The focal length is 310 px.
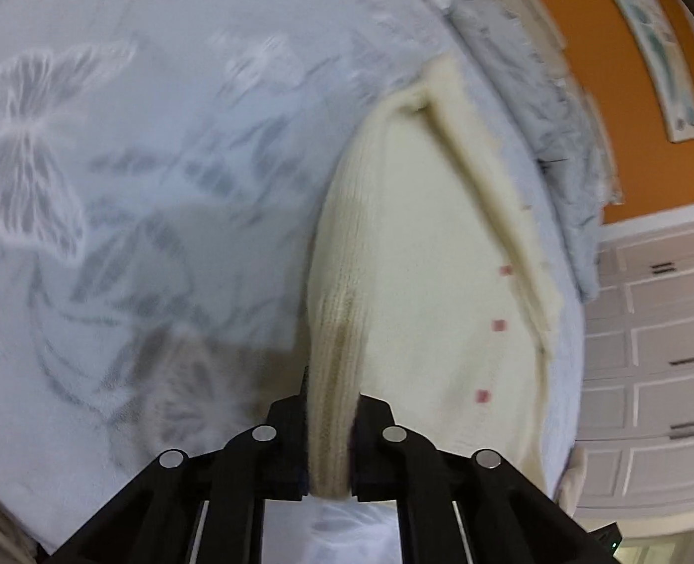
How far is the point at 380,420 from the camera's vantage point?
0.09m

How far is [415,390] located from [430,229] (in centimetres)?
12.5

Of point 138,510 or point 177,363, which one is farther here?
point 177,363

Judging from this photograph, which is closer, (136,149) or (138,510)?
(138,510)

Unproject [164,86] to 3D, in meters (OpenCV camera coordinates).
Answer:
(-0.094, -0.106, 0.117)

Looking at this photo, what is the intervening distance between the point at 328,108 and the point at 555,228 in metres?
0.99

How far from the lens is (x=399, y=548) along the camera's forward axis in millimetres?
171

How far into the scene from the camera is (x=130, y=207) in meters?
0.10

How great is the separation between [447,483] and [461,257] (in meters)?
0.23

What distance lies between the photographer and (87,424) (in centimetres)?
7.7

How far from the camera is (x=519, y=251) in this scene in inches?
14.21

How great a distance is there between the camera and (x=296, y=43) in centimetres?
18.8

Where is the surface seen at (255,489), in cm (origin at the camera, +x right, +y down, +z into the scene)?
(-2.0, 4.6, 5.5)

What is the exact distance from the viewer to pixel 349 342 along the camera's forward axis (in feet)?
0.33

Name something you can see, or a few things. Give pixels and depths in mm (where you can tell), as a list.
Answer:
- folded blue-grey blanket (555,97): 991 mm
- cream knitted cardigan (411,271): 211 mm
- orange wall (629,97)

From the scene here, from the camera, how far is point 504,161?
0.52 metres

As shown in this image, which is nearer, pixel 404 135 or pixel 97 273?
pixel 97 273

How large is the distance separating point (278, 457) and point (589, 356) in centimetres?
227.1
